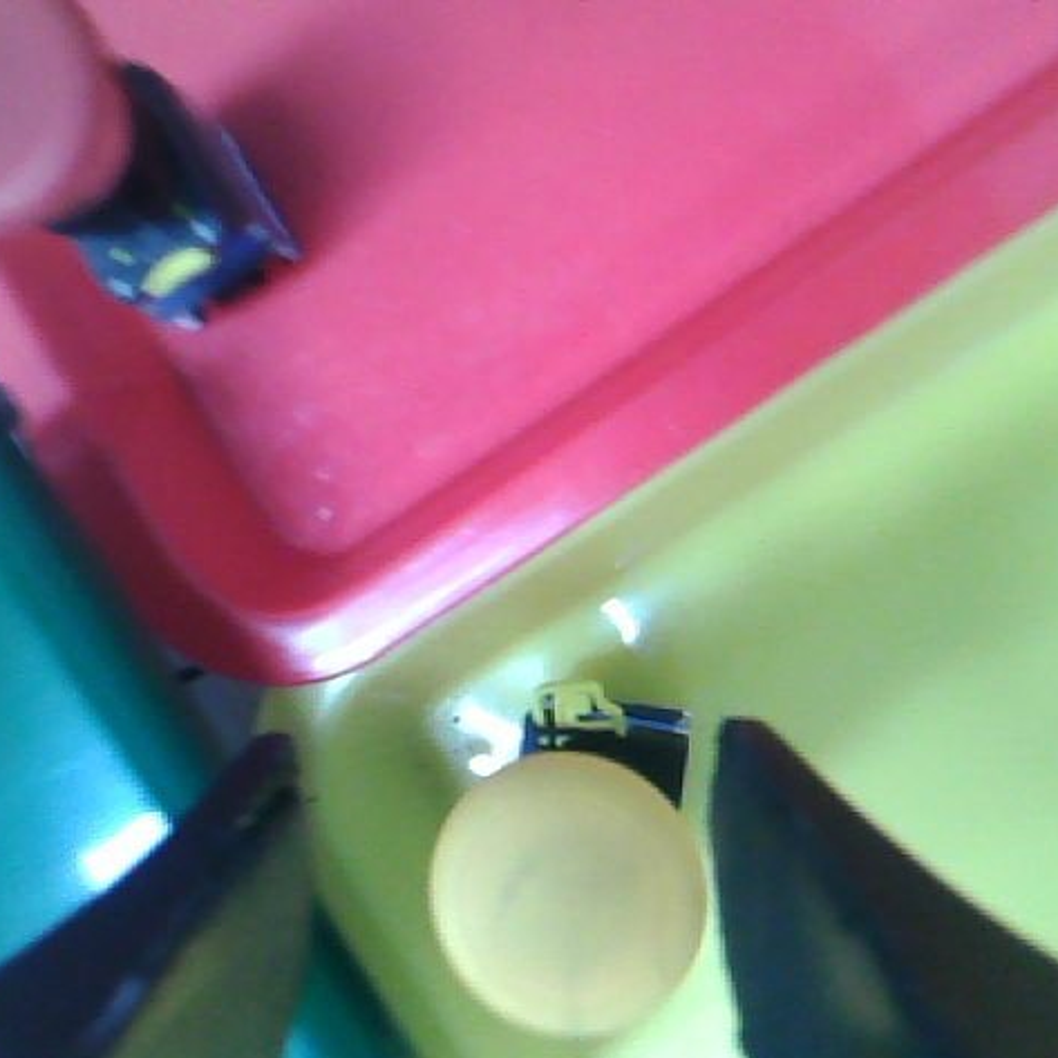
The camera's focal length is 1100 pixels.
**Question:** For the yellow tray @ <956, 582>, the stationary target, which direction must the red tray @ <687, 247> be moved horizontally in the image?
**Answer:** right

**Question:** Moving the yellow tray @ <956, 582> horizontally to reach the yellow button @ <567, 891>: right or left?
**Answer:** left

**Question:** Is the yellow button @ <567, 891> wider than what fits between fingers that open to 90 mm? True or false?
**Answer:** false

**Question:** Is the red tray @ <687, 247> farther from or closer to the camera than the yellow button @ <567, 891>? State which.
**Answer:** farther

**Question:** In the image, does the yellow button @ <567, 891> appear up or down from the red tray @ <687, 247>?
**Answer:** down

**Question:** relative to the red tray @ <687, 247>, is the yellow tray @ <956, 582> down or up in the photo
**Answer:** down

